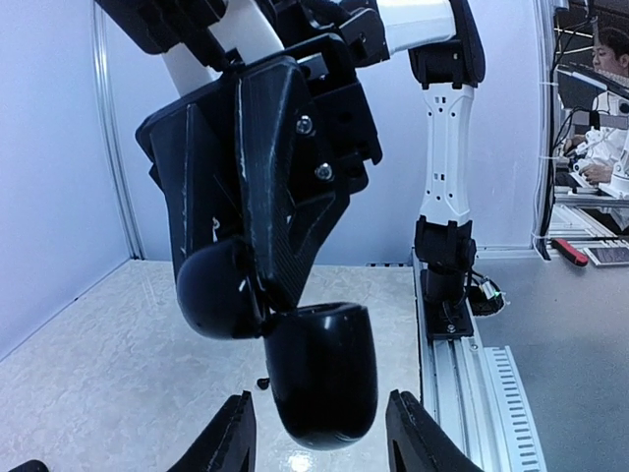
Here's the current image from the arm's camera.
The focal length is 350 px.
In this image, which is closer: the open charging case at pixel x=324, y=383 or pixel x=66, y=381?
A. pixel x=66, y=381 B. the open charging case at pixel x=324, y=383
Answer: B
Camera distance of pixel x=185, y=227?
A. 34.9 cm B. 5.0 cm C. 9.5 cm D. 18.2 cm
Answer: C
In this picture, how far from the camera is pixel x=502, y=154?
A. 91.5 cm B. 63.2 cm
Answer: B
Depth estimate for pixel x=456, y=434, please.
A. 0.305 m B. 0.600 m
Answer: A
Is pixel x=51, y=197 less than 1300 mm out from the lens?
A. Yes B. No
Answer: A
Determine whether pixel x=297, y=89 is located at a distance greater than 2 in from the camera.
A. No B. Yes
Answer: B
